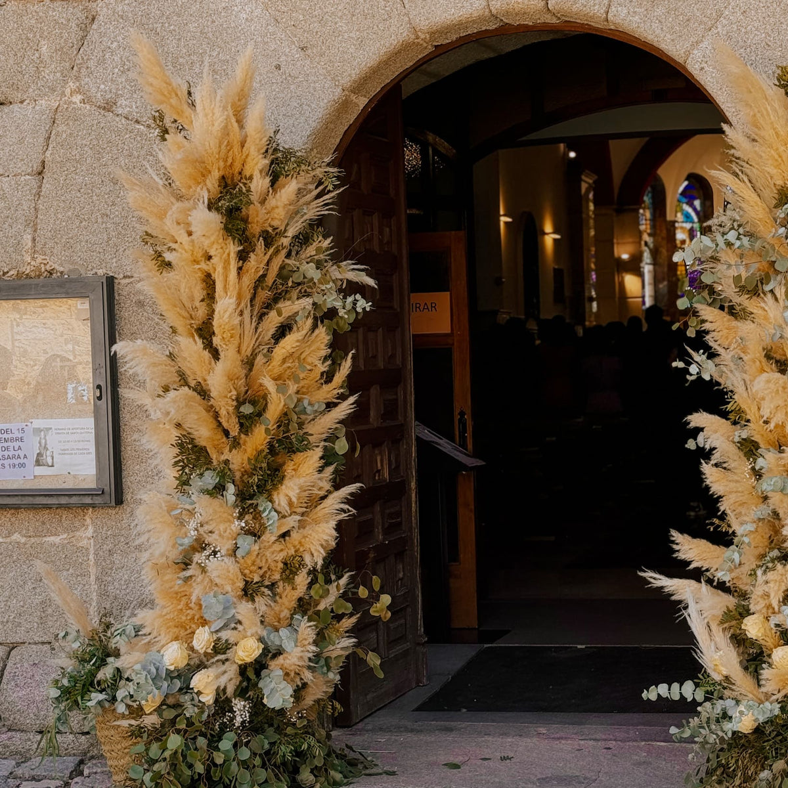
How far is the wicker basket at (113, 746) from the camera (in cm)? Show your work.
Edges: (103, 709), (129, 783)
Physical size ~ 25.3 cm
Apparent size = sqrt((129 - 103)**2 + (783 - 709)**2) = 78 px
Focal length ~ 1150 px
Depth = focal length * physical size / apparent size = 1150 * 25.3 / 78 = 373.0 cm
